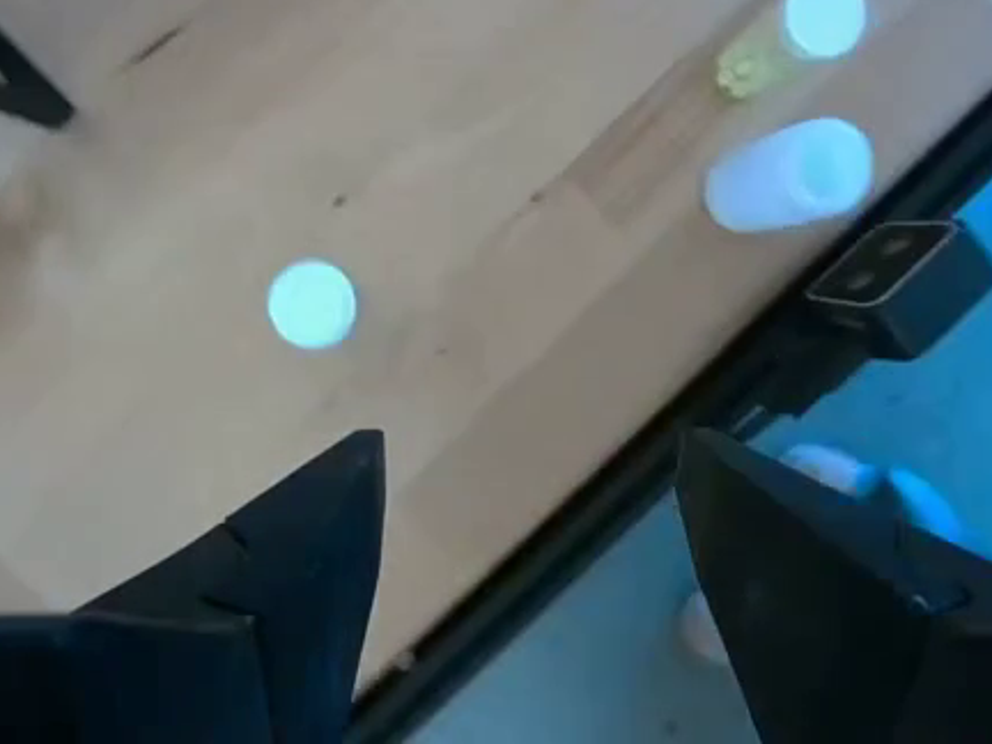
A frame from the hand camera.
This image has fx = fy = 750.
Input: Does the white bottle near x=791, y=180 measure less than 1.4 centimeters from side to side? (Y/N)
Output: N.
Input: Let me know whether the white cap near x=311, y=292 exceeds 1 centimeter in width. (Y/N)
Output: Y.
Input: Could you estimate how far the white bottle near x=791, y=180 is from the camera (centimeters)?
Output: ~23.7 centimeters.
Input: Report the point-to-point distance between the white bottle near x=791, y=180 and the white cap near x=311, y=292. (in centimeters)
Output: ~15.6 centimeters.
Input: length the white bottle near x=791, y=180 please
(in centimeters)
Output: ~6.4 centimeters.
